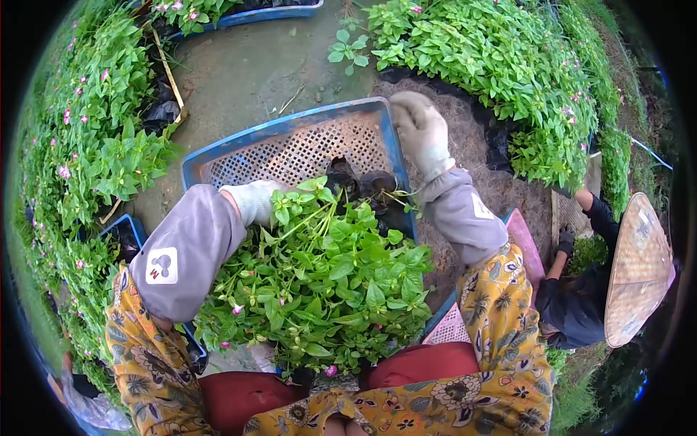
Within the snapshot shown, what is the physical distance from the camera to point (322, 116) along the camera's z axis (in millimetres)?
369

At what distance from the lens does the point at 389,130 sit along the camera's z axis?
14.61 inches

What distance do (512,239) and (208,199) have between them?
2.401ft

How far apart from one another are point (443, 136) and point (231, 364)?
2.524 feet

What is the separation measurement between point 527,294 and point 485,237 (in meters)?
0.107

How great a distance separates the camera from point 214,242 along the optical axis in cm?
21.3

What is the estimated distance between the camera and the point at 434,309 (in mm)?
529

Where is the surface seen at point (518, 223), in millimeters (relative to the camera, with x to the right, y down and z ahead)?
(474, 29, 480)

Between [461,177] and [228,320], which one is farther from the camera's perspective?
[461,177]

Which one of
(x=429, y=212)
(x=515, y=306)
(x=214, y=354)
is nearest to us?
(x=515, y=306)

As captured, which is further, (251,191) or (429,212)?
(429,212)

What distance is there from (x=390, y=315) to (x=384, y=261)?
0.095 meters

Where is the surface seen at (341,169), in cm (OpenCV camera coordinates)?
(-0.9, -7.5, 38.1)

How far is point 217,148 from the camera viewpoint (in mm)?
363

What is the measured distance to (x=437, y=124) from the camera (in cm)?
27.9

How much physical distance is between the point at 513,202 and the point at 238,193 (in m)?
0.680

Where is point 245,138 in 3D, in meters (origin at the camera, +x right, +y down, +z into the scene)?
(-0.183, -0.134, 0.361)

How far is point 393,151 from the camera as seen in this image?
0.384m

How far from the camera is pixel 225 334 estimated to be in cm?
22.8

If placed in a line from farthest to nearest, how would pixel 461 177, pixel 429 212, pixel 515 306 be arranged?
pixel 429 212 > pixel 461 177 > pixel 515 306

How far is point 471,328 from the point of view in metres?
0.205

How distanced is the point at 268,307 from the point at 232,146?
11.75 inches
